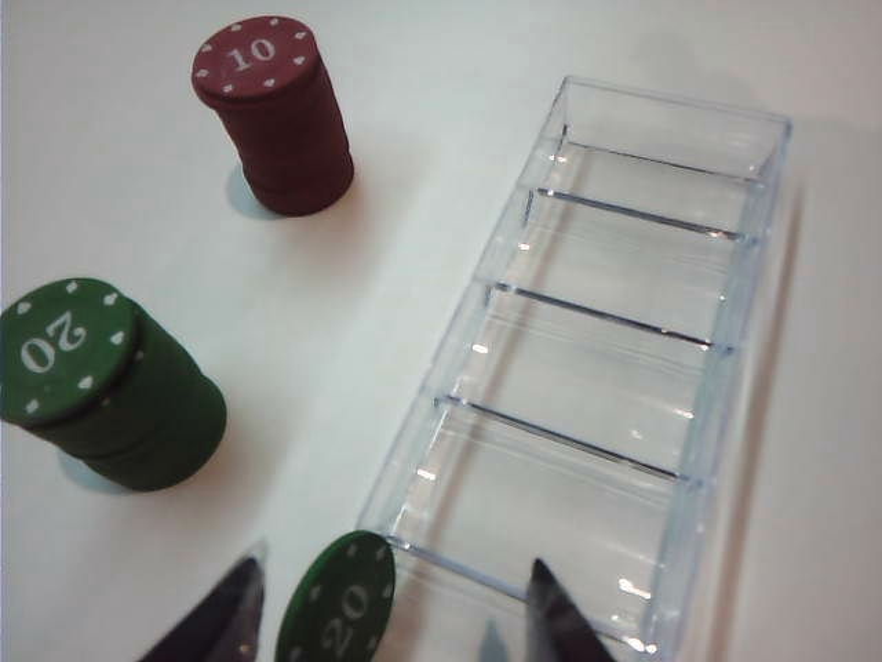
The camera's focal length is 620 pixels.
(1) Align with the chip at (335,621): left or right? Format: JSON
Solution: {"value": "left"}
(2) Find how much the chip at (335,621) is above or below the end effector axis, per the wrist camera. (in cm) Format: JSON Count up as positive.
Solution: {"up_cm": -4.2}
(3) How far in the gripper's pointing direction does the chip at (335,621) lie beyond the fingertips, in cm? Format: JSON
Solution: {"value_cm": 2.4}
